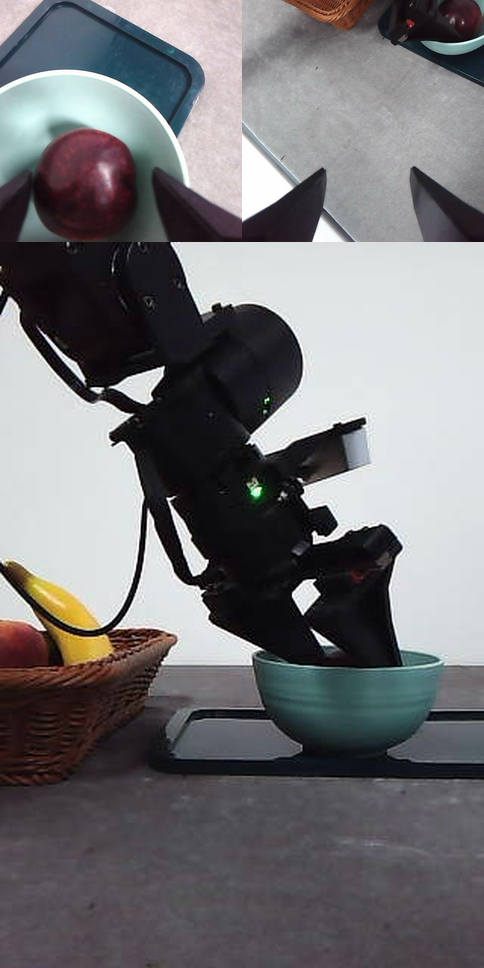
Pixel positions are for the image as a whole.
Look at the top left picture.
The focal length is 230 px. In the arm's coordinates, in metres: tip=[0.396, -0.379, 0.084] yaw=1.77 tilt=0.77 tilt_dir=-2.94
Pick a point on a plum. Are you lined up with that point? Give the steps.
Plum: at (84, 187)
Spot straight below the gripper: (95, 175)
Error right in the picture ≈ -0.005 m
Error up in the picture ≈ -0.008 m
Picture right, in the arm's axes = (cos(yaw), sin(yaw)) = (cos(1.77), sin(1.77)) = (-0.198, 0.980)
Picture up, in the arm's axes = (-sin(yaw), cos(yaw)) = (-0.980, -0.198)
Move = error right * picture right + error up * picture up = -0.005 * (-0.198, 0.980) + (-0.008) * (-0.980, -0.198) = (0.009, -0.003) m
Target = tip + move = (0.396, -0.379) + (0.009, -0.003) = (0.405, -0.382) m
Distance to move = sqrt(0.009^2 + (-0.003)^2) = 0.009 m
Lined up (within 0.02 m)? 0.009 < 0.02, so yes
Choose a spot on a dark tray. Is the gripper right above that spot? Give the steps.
Dark tray: at (78, 42)
Spot straight below the gripper: (95, 175)
Error right in the picture ≈ -0.013 m
Error up in the picture ≈ 0.126 m
Picture right, in the arm's axes = (cos(yaw), sin(yaw)) = (cos(1.77), sin(1.77)) = (-0.198, 0.980)
Picture up, in the arm's axes = (-sin(yaw), cos(yaw)) = (-0.980, -0.198)
Move = error right * picture right + error up * picture up = -0.013 * (-0.198, 0.980) + 0.126 * (-0.980, -0.198) = (-0.121, -0.038) m
Target = tip + move = (0.396, -0.379) + (-0.121, -0.038) = (0.275, -0.417) m
Distance to move = sqrt((-0.121)^2 + (-0.038)^2) = 0.127 m
Lined up (within 0.02 m)? 0.127 >= 0.02, so no
